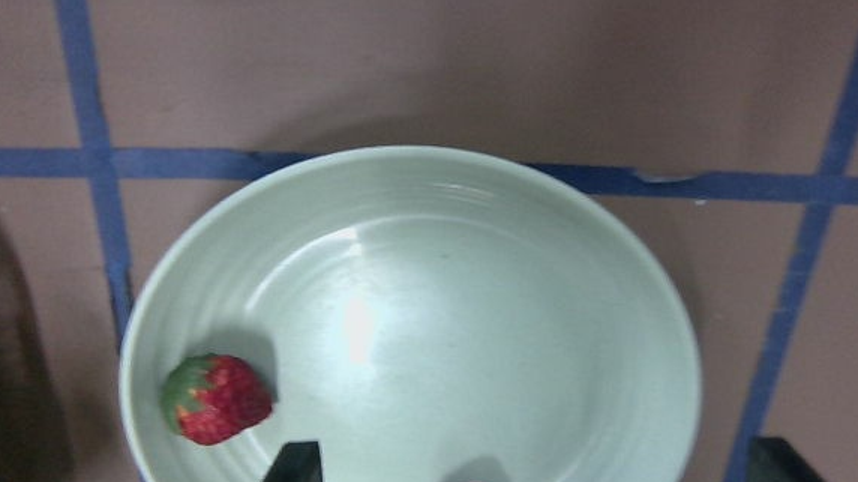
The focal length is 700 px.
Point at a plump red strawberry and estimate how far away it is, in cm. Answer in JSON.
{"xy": [215, 397], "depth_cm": 23.3}
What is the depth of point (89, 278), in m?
0.245
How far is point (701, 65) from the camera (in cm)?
21.2
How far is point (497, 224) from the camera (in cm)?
22.6
